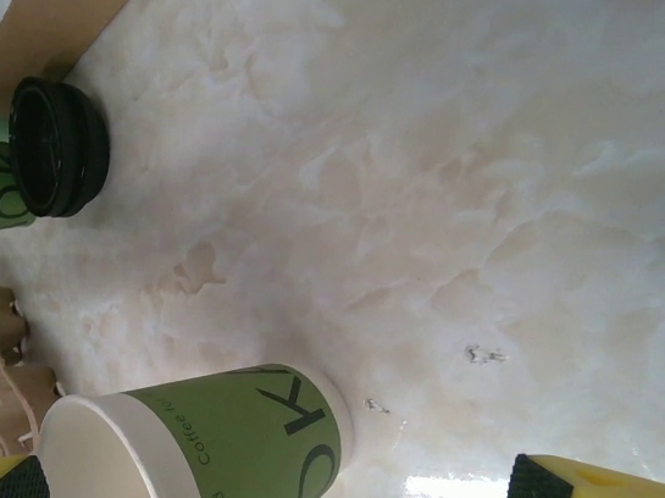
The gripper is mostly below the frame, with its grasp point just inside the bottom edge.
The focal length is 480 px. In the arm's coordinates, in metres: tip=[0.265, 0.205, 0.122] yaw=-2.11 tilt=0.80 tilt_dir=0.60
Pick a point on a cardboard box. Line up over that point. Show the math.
Cardboard box: at (40, 37)
Spot straight below the gripper: (487, 360)
Offset right in the image ≈ -0.267 m
Offset up in the image ≈ 0.168 m
Image right, in the arm's axes = (cos(yaw), sin(yaw)) = (cos(-2.11), sin(-2.11)) = (-0.513, -0.858)
Image up, in the arm's axes = (-sin(yaw), cos(yaw)) = (0.858, -0.513)
Move = offset right × image right + offset up × image up = -0.267 × (-0.513, -0.858) + 0.168 × (0.858, -0.513) = (0.281, 0.143) m
Target = tip + move = (0.265, 0.205) + (0.281, 0.143) = (0.546, 0.348) m
Distance to move = √(0.281² + 0.143²) = 0.315 m
Lined up to begin with (within 0.02 m)? 0.315 ≥ 0.02, so no
